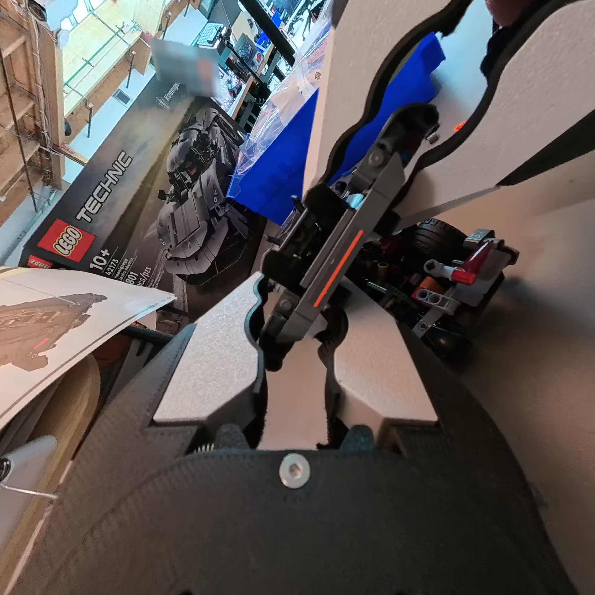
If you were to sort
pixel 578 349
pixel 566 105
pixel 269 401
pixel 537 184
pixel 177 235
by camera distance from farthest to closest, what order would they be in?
pixel 177 235 > pixel 269 401 > pixel 537 184 > pixel 578 349 > pixel 566 105

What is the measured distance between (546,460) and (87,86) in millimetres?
7481

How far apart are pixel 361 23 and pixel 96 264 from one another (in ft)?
1.189

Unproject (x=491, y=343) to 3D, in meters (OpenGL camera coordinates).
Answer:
(0.115, -0.027, -0.148)

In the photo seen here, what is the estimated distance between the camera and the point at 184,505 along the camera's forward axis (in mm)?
45

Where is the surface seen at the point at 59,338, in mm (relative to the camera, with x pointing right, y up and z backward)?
(-175, -30, -183)

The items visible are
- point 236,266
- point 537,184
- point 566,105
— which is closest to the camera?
point 566,105

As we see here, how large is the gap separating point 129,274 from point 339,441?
0.325 meters

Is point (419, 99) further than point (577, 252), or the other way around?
point (419, 99)

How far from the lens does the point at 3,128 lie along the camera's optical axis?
3.694 meters

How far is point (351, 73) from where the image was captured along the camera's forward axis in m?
0.081

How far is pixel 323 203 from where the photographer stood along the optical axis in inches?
3.97

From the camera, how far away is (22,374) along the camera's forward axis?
15.9 centimetres

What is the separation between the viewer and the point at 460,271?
0.393ft

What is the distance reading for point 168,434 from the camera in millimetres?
59

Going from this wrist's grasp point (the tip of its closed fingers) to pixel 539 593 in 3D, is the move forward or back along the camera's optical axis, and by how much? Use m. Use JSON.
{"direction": "back", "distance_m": 0.115}

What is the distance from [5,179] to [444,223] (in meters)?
6.675

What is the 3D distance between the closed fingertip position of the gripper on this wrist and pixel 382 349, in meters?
0.082

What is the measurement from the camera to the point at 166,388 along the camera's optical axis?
0.069 m

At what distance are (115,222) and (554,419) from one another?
1.471 feet

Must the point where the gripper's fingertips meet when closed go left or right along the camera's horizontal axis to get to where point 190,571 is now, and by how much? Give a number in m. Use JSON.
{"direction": "left", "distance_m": 0.016}

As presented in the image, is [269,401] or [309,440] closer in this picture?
[309,440]

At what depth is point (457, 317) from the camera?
134mm

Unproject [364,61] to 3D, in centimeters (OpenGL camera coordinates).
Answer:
(2.1, 7.3, -7.7)

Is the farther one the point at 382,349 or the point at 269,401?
the point at 269,401

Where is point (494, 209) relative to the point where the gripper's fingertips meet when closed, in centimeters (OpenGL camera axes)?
(14.1, 4.8, -2.8)
